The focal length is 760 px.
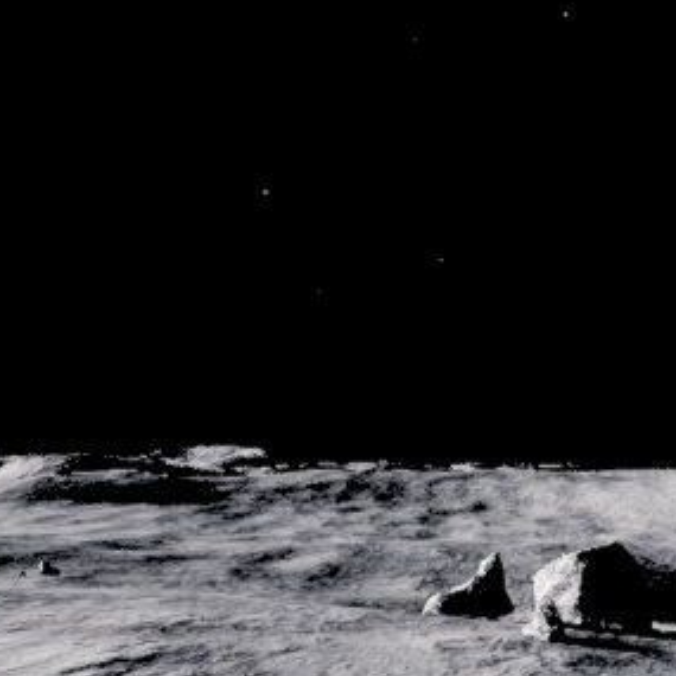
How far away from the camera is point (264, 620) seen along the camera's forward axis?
151 ft

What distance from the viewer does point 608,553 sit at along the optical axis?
5447cm

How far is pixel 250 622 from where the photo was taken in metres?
44.5

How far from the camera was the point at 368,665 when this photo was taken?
3228cm

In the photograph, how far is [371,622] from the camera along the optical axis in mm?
46480

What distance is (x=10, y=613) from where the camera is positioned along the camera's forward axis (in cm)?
4544

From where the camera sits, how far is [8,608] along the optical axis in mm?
47609

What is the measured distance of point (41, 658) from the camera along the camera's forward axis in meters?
32.2

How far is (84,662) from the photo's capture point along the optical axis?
31.3m
